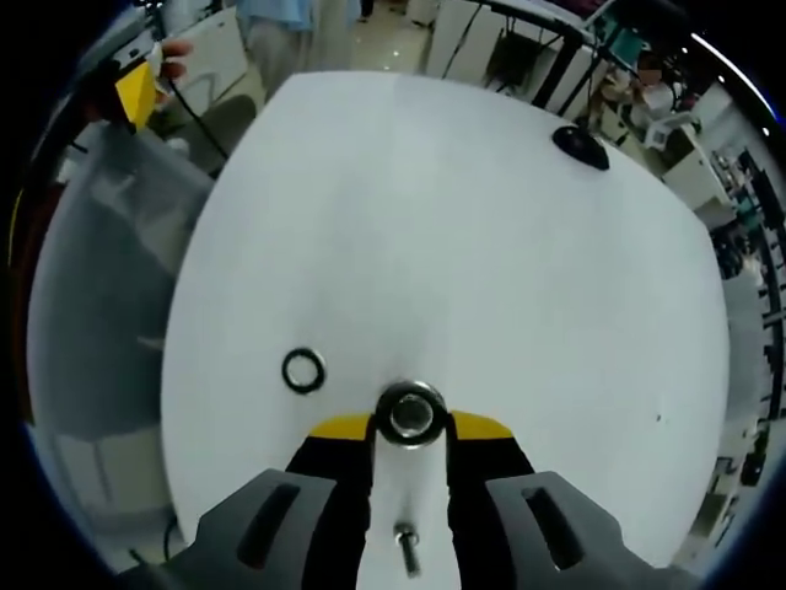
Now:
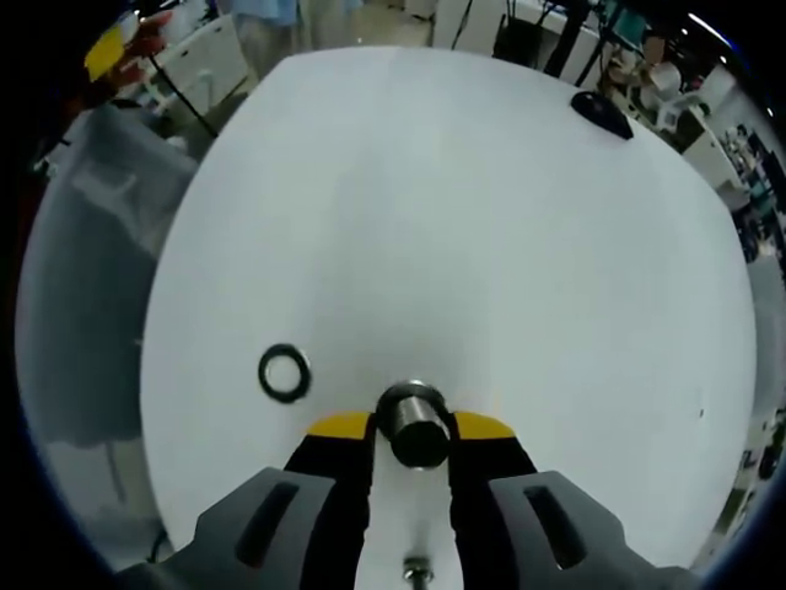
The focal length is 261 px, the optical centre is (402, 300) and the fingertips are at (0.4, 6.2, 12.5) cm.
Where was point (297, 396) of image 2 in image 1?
[312, 389]
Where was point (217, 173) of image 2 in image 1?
[232, 190]
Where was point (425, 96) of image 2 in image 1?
[420, 128]
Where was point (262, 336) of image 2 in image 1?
[274, 341]
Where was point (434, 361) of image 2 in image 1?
[430, 365]
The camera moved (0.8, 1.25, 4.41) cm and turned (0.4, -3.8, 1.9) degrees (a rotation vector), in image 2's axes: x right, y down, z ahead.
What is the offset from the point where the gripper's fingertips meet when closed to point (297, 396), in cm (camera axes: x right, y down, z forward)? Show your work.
In image 1: (312, 389)
Lens distortion: noticeable, but triangulation still works here
Corrected for the turn = (312, 389) rotated by (-0.4, 3.8, -1.9) degrees = (334, 392)
Shift in x = 334 − 297 = 37 px
Pixels from centre = 334 − 402 = -68 px
Depth = (focal length × move right − pixels from centre × move ahead) / shift = (261 × 0.8 − (-68) × 4.41) / 37 = (208.8 − (-299.88)) / 37 = 508.68 / 37 = 13.7 cm
Right of the camera ≈ -6.2 cm
Down from the camera ≈ 5.7 cm
Offset = (right, down, depth) − fingertips = (-6.2, 5.7, 13.7) − (0.4, 6.2, 12.5) = (-6.6, -0.5, 1.2) cm
Between the fingers? no
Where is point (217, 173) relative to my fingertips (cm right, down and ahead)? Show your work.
In image 1: (232, 190)
Lens distortion: too large to triangulate
Estimated depth ≈ 17.2 cm
Right of the camera ≈ -16.8 cm
Down from the camera ≈ -11.5 cm
Offset = (right, down, depth) − fingertips = (-16.8, -11.5, 17.2) − (0.4, 6.2, 12.5) = (-17.2, -17.7, 4.7) cm
Between the fingers? no
